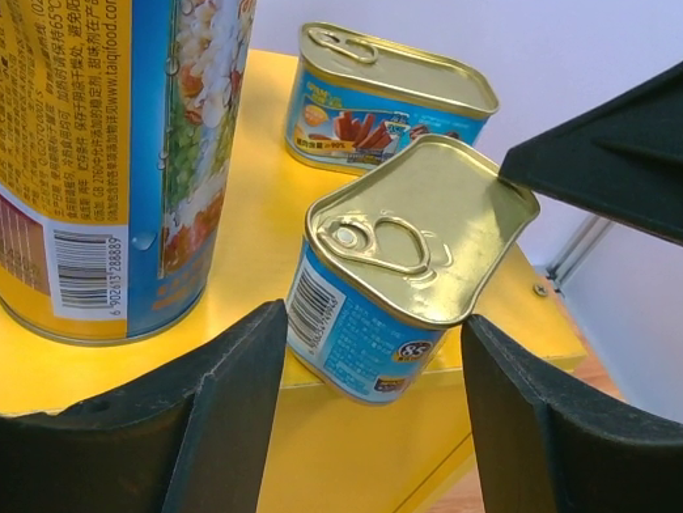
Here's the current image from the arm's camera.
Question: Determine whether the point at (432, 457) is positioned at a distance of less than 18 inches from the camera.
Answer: yes

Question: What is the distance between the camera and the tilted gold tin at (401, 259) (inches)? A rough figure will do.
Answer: 6 inches

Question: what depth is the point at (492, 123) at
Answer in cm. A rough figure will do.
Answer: 63 centimetres

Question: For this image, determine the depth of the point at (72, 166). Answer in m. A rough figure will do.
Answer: 0.11 metres

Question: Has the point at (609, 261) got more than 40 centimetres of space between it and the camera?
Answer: yes

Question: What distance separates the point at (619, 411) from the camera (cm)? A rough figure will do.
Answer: 8 centimetres

